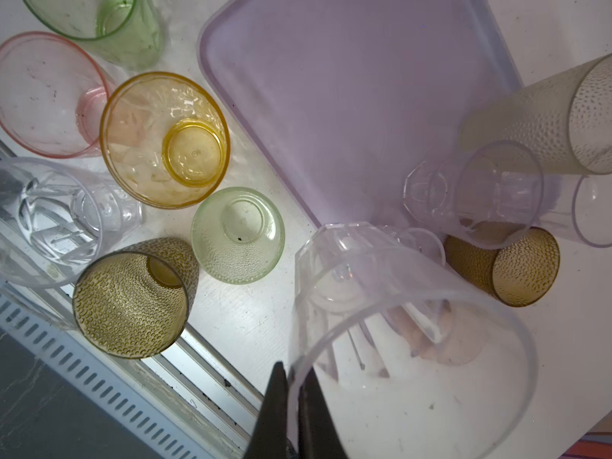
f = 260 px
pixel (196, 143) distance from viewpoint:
25 cm
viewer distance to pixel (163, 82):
17 cm
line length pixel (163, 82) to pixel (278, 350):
28 cm
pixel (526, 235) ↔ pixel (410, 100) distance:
17 cm
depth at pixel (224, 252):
20 cm
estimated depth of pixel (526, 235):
25 cm
